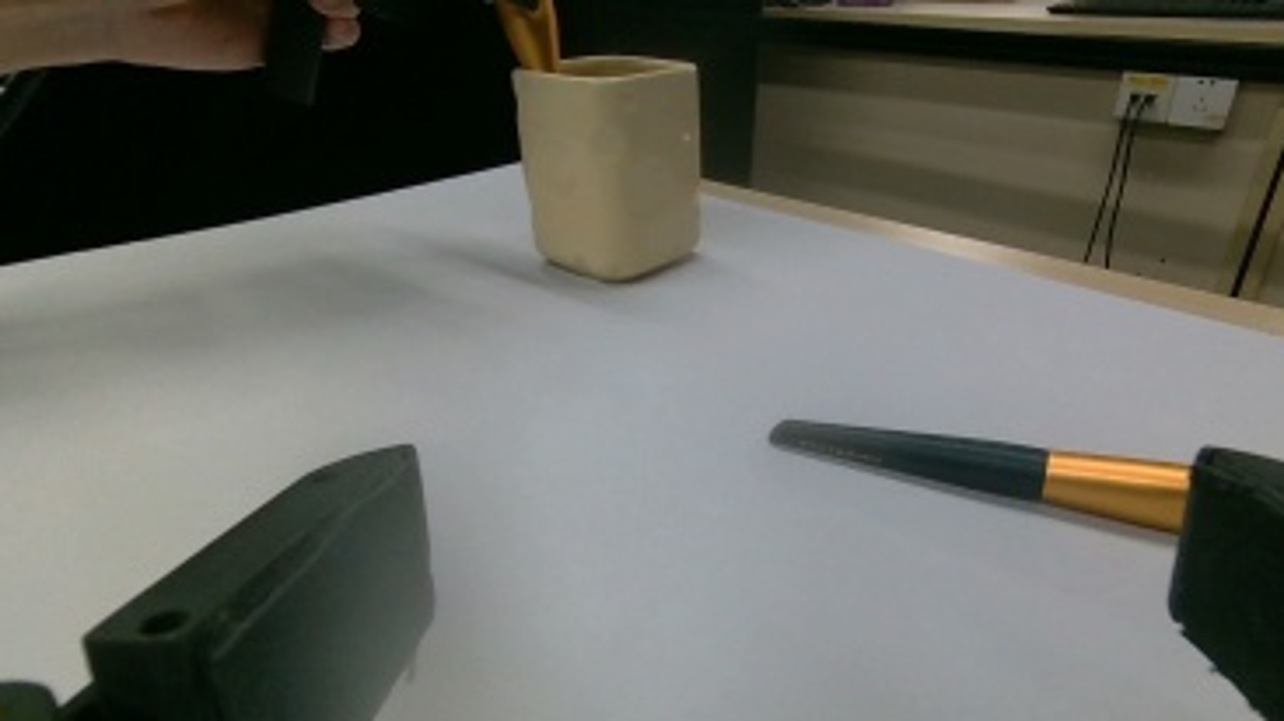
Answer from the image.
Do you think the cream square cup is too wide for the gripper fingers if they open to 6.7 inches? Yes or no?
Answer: No
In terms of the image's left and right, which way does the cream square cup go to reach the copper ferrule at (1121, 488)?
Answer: right
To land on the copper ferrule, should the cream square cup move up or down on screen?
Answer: down
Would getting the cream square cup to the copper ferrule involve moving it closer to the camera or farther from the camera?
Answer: closer
